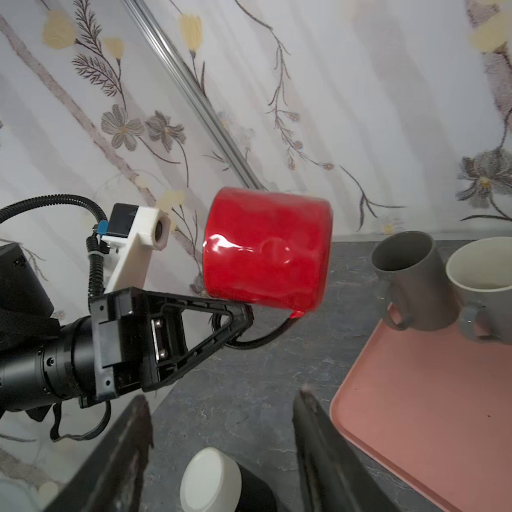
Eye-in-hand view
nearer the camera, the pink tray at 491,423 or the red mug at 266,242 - the red mug
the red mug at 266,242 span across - 0.084 metres
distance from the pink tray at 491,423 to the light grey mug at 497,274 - 0.155 metres
